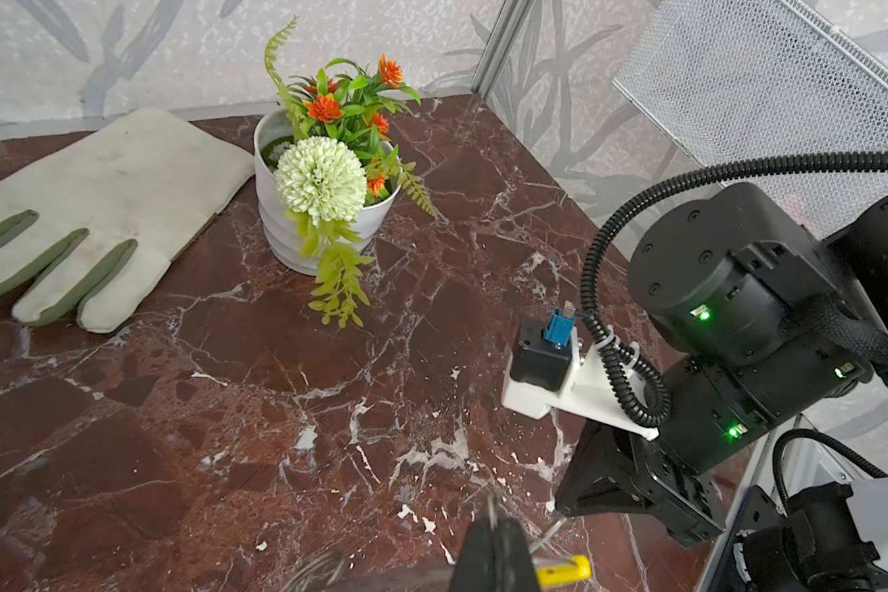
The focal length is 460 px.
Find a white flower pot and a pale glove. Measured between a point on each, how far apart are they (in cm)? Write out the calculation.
White flower pot: pixel (274, 126), depth ≈ 42.1 cm
Pale glove: pixel (89, 222), depth ≈ 38.9 cm
Difference across the image ≈ 16.7 cm
Depth difference = 42.1 − 38.9 = 3.2 cm
Total distance = √(difference across the image² + depth difference²) = √(16.7² + 3.2²) = 17.0 cm
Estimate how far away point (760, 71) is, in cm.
60.0
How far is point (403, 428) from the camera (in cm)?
42.7
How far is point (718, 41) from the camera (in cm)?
61.8
